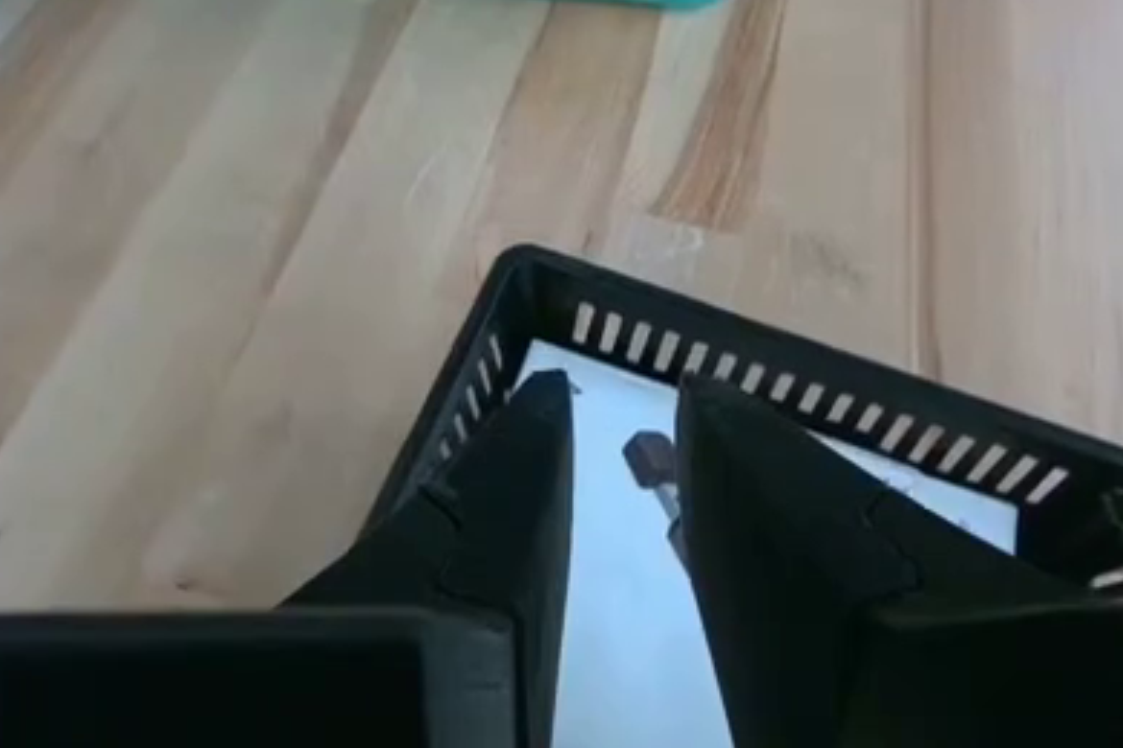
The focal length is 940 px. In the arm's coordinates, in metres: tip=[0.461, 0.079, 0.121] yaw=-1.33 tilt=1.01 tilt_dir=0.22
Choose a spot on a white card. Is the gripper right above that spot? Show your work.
White card: pixel (614, 611)
Going straight down, the gripper lands at: (585, 642)
Offset right in the image ≈ 0.007 m
Offset up in the image ≈ 0.007 m
Image right, in the arm's axes = (cos(yaw), sin(yaw)) = (cos(-1.33), sin(-1.33)) = (0.238, -0.971)
Image up, in the arm's axes = (-sin(yaw), cos(yaw)) = (0.971, 0.238)
Move = offset right × image right + offset up × image up = 0.007 × (0.238, -0.971) + 0.007 × (0.971, 0.238) = (0.008, -0.005) m
Target = tip + move = (0.461, 0.079) + (0.008, -0.005) = (0.469, 0.074) m
Distance to move = √(0.008² + (-0.005)²) = 0.009 m
Lined up (within 0.02 m)? 0.009 < 0.02, so yes
